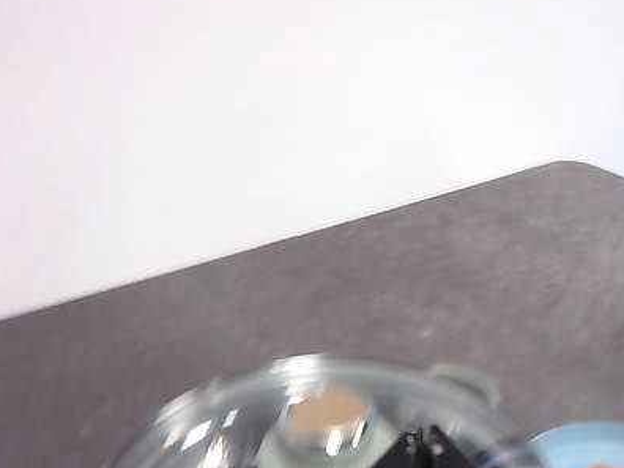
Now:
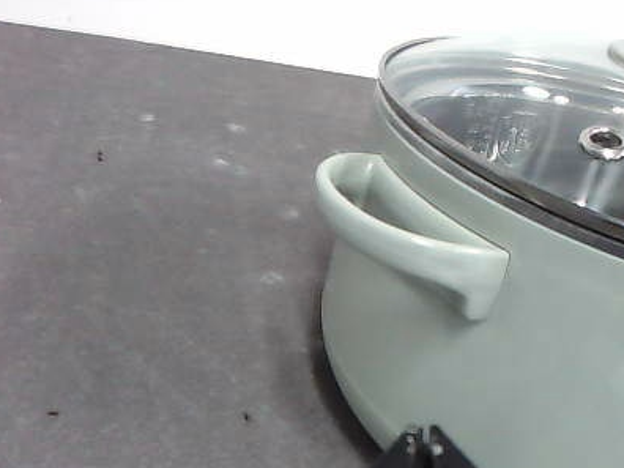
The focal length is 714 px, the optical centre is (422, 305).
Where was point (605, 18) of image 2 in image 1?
[294, 157]
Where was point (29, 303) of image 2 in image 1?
out of view
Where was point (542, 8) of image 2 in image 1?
[234, 173]
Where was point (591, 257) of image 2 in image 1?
out of view
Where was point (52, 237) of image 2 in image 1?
out of view
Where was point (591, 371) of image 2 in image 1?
out of view
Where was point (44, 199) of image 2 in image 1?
out of view
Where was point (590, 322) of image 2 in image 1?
out of view
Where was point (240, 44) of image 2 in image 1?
out of view
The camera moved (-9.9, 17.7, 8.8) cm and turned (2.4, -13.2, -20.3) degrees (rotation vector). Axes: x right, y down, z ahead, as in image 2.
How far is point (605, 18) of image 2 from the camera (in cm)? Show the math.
In image 1: (294, 157)
Lens distortion: small
Corrected for the turn = (294, 157) rotated by (-2.4, 13.2, 20.3) degrees = (510, 182)
Shift in y = 182 − 18 = 164 px
Pixels from centre = 182 − 305 = -123 px
Depth = (focal length × move down − pixels from centre × move ahead) ÷ shift = (714 × 17.7 − (-123) × 8.8) ÷ 164 = (12637.8 − (-1082.4)) ÷ 164 = 13720.2 ÷ 164 = 83.7 cm
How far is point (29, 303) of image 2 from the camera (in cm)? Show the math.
In image 1: out of view, so can't triangulate
Depth by eye ≈ 33.2 cm
